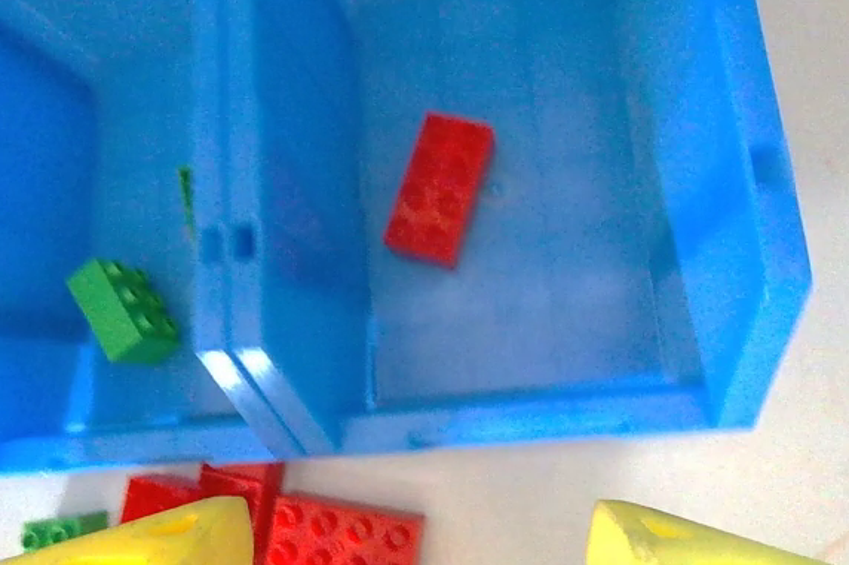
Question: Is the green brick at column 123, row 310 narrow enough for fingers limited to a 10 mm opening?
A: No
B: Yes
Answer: A

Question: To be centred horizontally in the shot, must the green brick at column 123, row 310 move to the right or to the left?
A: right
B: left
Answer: A

